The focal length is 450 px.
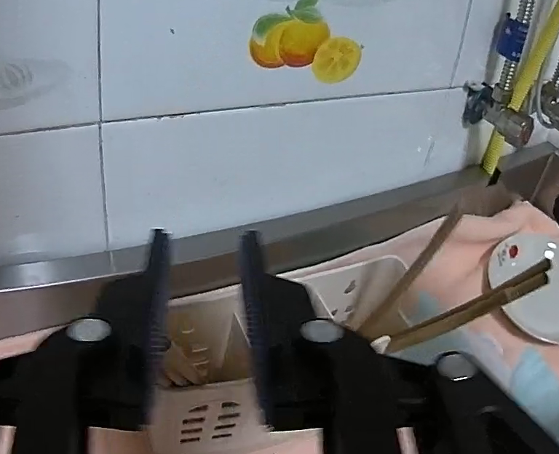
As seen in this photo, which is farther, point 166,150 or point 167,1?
point 166,150

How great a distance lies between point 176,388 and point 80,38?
0.20 metres

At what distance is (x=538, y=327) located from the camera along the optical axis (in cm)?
46.4

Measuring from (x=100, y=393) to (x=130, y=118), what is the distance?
9.17 inches

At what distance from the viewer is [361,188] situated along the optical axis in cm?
43.2

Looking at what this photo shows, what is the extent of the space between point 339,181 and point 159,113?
19.0 cm

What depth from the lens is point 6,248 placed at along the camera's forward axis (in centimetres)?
28.1

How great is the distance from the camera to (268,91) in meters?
0.31

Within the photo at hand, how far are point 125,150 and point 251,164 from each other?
3.97 inches

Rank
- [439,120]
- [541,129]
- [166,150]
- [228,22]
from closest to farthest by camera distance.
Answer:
[228,22] < [166,150] < [439,120] < [541,129]

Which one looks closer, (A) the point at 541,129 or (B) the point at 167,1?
(B) the point at 167,1

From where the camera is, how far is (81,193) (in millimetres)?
285

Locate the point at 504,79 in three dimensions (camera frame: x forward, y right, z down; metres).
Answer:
(0.403, 0.238, -0.136)

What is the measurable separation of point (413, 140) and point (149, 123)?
0.881 ft

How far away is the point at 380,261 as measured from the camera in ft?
1.08

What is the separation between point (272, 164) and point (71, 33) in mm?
187

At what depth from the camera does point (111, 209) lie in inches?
12.03

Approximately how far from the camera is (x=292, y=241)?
0.39 meters

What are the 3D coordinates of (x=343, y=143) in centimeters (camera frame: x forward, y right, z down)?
(38.0, 5.6, -7.0)

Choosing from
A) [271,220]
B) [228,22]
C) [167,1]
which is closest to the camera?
[167,1]

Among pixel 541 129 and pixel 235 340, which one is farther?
pixel 541 129

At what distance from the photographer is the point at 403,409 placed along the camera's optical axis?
0.07 metres

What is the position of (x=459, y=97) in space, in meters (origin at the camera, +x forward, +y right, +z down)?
(0.430, 0.192, -0.125)
